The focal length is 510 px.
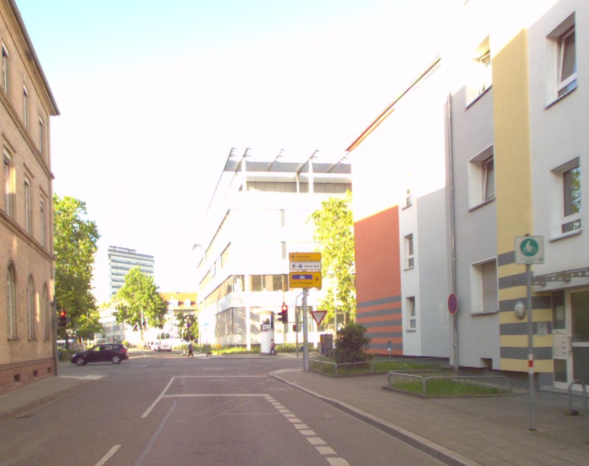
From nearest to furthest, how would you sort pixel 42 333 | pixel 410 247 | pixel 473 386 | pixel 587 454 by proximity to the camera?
pixel 587 454, pixel 473 386, pixel 42 333, pixel 410 247

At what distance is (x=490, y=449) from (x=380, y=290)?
66.8 feet

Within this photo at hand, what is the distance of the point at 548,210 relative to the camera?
38.9 feet

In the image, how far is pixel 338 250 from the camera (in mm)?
45475

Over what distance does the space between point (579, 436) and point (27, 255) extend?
19630 millimetres

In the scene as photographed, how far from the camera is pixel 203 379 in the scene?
797 inches

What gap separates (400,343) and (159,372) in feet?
40.0

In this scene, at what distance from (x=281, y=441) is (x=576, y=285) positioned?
272 inches

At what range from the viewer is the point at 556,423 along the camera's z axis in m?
8.05

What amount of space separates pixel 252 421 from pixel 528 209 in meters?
7.77

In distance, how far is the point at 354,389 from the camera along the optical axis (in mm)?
14619

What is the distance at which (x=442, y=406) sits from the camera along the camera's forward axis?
10164mm

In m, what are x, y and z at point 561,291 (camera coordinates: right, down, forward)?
(5.77, 1.37, 12.00)

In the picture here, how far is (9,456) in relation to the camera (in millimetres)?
6459

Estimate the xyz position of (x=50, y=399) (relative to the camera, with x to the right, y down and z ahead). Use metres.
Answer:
(-7.51, 4.93, 14.20)

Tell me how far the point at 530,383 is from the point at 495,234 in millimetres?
3724

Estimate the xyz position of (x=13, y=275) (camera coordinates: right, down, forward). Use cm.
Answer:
(-1047, 146, 1790)

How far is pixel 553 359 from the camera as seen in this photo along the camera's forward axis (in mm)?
11752

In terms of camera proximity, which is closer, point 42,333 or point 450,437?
point 450,437

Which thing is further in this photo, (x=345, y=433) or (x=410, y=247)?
(x=410, y=247)

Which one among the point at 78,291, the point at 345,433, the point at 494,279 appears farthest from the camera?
the point at 78,291

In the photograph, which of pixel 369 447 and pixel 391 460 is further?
pixel 369 447

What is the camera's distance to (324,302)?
4949cm
